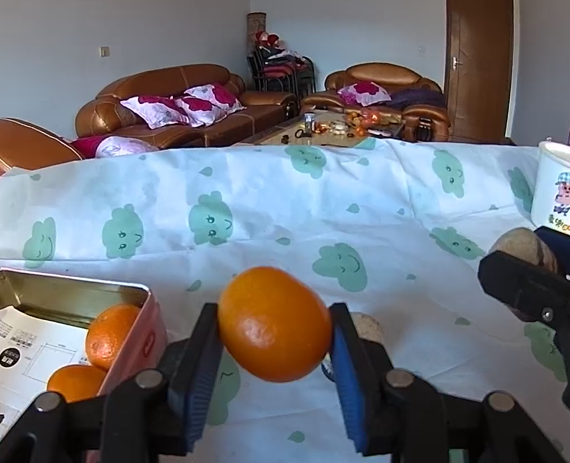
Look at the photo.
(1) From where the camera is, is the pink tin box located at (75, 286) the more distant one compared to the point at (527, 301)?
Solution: yes
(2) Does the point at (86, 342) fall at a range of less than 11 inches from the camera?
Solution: yes
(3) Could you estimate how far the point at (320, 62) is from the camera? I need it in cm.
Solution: 411.0
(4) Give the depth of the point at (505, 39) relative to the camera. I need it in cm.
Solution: 313.6
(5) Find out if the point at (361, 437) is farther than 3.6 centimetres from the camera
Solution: yes
